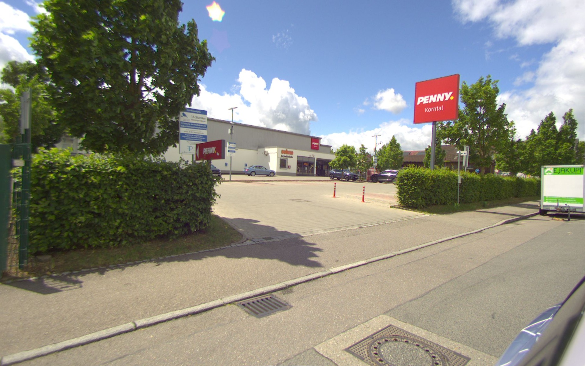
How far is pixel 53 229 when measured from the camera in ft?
15.9

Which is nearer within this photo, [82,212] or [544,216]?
[82,212]

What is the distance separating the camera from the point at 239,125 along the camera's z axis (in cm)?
4740

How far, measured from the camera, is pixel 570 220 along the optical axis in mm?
11973

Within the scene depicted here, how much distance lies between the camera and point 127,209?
5.51 m

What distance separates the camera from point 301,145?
56007mm

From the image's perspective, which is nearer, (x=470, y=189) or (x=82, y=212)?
(x=82, y=212)

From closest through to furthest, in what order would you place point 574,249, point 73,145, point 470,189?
point 73,145, point 574,249, point 470,189

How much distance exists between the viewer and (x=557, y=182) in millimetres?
13805

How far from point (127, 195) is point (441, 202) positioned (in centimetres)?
1370

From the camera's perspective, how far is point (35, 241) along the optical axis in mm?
4672

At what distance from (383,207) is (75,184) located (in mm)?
10984

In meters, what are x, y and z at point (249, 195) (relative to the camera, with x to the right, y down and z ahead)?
(-1.77, 0.70, 13.74)

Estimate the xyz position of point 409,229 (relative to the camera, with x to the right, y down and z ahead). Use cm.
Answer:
(359, 141, 895)

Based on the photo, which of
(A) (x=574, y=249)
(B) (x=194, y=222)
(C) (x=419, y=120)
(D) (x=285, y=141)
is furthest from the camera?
(D) (x=285, y=141)

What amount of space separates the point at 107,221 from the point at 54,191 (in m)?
0.93

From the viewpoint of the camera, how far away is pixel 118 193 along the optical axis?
5578 mm

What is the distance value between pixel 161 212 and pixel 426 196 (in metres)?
11.5

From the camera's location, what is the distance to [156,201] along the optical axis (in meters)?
5.96

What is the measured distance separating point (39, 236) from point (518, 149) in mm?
28533

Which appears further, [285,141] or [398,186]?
[285,141]

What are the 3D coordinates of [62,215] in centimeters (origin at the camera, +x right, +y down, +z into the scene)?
(-366, 55, 491)

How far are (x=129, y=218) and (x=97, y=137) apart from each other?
2381 millimetres
